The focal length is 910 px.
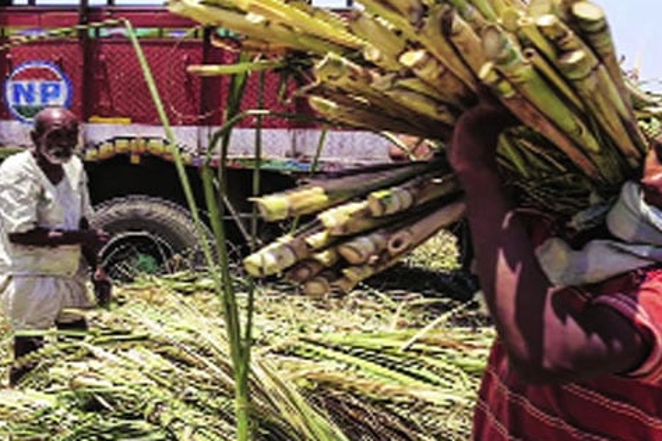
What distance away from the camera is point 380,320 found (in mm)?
4646

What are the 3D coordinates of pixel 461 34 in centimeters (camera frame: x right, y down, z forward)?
(18, -25, 123)

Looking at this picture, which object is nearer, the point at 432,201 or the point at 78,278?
the point at 432,201

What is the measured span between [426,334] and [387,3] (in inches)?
81.9

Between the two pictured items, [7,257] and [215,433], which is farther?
[7,257]

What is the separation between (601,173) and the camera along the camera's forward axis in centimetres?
150

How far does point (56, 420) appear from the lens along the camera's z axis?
107 inches

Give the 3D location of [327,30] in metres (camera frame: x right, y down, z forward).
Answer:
(-0.01, -0.31, 1.49)

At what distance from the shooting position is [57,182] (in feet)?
12.9

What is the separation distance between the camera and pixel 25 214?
373 cm

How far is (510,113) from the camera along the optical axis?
1376 mm

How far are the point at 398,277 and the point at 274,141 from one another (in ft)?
4.57

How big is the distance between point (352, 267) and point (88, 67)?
16.6ft

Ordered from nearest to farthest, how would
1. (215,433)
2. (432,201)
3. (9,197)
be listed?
(432,201)
(215,433)
(9,197)

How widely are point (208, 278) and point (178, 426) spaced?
115 inches

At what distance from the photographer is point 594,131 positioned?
1415mm

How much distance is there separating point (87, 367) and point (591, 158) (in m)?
2.06

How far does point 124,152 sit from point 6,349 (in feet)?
6.65

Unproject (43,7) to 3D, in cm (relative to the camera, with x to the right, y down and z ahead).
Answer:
(-196, -146, 614)

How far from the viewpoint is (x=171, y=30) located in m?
5.93

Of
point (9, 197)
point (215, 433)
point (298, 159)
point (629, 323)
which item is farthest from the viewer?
point (298, 159)

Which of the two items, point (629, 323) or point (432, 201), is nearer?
point (629, 323)

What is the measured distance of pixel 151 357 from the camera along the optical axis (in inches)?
118
